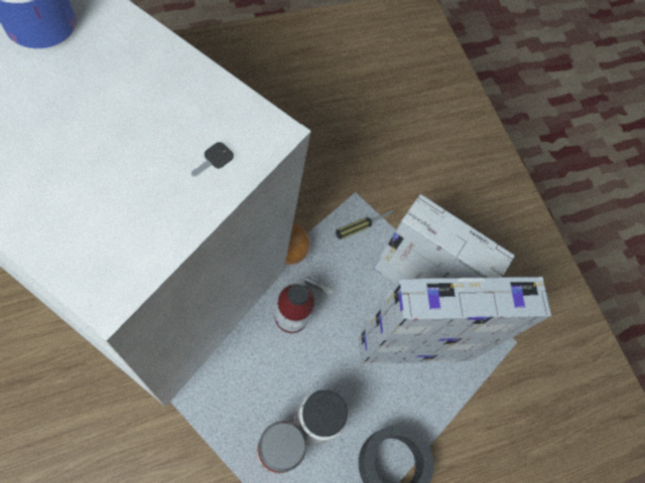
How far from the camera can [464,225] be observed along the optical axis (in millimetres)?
856

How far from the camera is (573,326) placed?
104.0 cm

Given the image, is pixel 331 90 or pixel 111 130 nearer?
pixel 111 130

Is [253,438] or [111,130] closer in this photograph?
[111,130]

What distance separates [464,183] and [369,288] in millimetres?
299

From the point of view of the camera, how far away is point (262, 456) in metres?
0.77

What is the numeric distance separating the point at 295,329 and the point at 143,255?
0.45m

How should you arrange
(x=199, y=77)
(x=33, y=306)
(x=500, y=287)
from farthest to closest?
1. (x=33, y=306)
2. (x=500, y=287)
3. (x=199, y=77)

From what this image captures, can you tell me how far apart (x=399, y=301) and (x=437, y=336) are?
0.381 ft

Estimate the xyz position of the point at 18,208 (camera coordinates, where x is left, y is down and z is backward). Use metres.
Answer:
(0.283, -0.030, -0.536)

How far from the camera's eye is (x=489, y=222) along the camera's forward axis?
1.10m

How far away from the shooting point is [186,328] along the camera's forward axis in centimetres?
70.1

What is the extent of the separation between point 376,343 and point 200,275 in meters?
0.34

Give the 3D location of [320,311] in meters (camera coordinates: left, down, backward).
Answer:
(0.003, 0.120, -0.988)

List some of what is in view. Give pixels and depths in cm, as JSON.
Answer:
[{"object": "can", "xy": [281, 447], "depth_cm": 77.8}, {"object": "box", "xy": [450, 318], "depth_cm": 71.4}, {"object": "key", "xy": [215, 158], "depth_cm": 58.0}]

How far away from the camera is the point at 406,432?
879 millimetres

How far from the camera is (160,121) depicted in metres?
0.59

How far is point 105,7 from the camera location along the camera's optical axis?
2.107 ft
